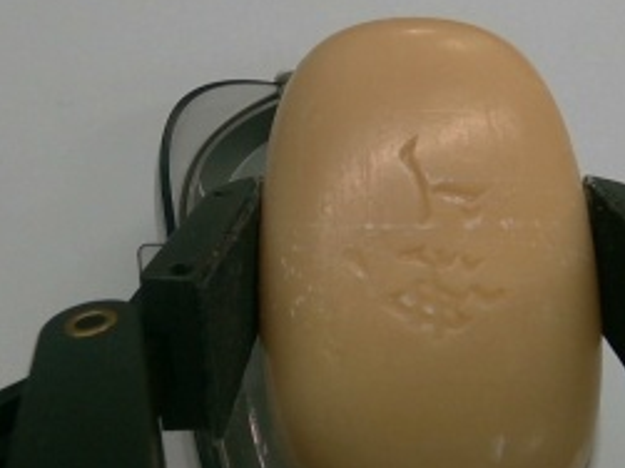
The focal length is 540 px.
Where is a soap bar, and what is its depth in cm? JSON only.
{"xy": [429, 314], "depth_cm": 7.8}
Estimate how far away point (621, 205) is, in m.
0.088
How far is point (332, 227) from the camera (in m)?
0.083
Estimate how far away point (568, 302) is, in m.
0.082
